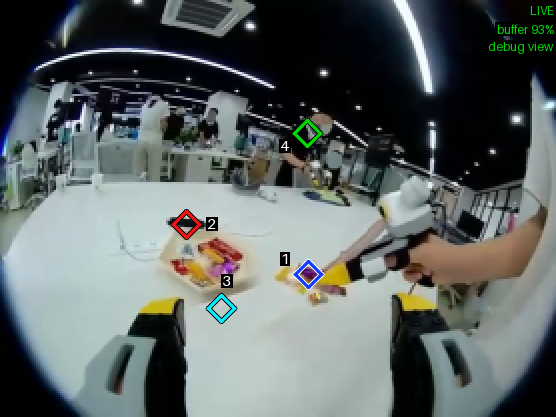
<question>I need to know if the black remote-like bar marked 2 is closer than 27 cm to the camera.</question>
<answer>no</answer>
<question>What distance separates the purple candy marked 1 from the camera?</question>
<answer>The estimated depth of the purple candy marked 1 from the camera is 25.9 cm.</answer>
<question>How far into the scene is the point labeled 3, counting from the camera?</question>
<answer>The point labeled 3 has a depth from the camera of 27.5 cm.</answer>
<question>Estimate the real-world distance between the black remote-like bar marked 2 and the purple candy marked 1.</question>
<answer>The vector from the black remote-like bar marked 2 to the purple candy marked 1 has a length of 38.9 cm.</answer>
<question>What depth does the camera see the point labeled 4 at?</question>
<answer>In camera coordinates, the point labeled 4 has a depth of 149.0 cm.</answer>
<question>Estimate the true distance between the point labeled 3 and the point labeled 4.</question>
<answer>Straight-line distance, the point labeled 3 to the point labeled 4: 152.5 cm.</answer>
